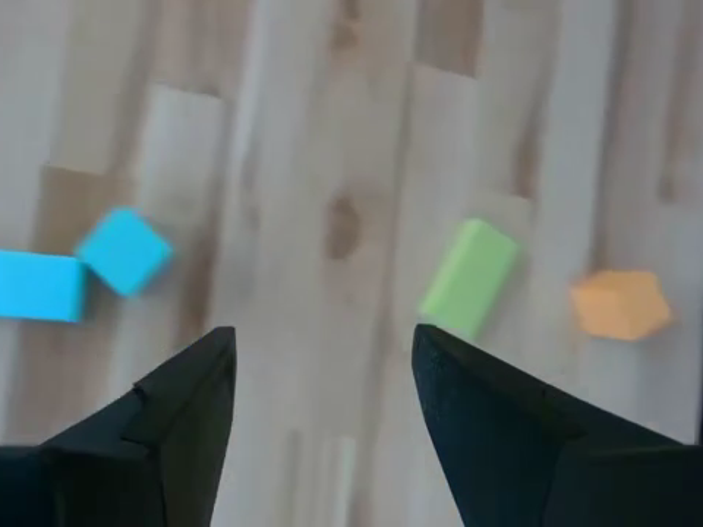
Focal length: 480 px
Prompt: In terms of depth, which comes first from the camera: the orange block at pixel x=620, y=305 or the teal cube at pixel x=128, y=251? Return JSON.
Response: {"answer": "teal cube"}

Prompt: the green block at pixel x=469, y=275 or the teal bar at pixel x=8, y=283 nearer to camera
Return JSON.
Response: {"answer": "teal bar"}

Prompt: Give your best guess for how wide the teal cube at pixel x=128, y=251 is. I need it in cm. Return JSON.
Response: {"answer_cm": 3.3}

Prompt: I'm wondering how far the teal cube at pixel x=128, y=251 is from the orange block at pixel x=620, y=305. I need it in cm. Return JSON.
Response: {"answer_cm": 25.6}

